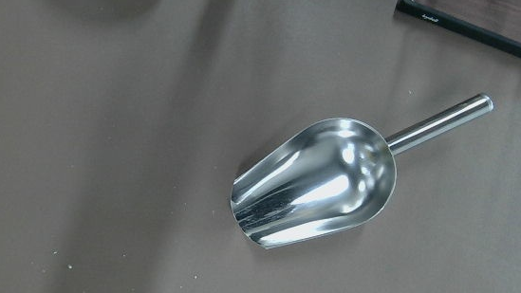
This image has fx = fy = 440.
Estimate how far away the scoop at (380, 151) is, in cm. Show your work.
Actual span ≈ 24.4 cm
Edges: (238, 223), (490, 97)
Span in the image = √((490 − 238)² + (223 − 97)²) = 282 px
Distance = focal length × actual span ÷ span in the image = 440 × 24.4 ÷ 282 = 38.1 cm
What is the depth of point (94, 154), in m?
0.418
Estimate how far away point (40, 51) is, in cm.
42.2
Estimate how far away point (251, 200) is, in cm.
40.4
